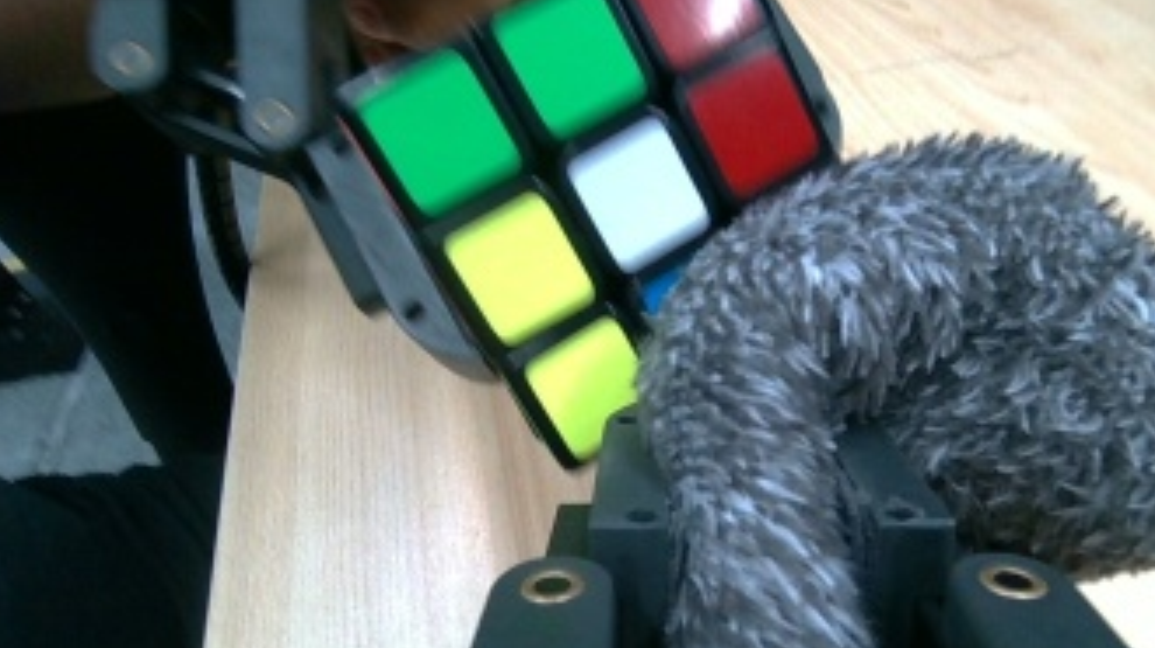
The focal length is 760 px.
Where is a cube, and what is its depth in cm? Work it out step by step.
Pixel: (600, 197)
Edge pixels: (608, 136), (670, 246)
Apparent span = √((670 - 608)² + (246 - 136)²) = 126 px
Real span ≈ 2.0 cm
Distance = focal length · real span / apparent span = 760 · 2.0 / 126 = 12.1 cm
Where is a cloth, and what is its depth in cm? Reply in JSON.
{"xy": [985, 376], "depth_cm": 7.9}
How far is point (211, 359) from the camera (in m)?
0.440
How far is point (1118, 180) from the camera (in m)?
0.317
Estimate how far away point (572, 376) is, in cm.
12.7
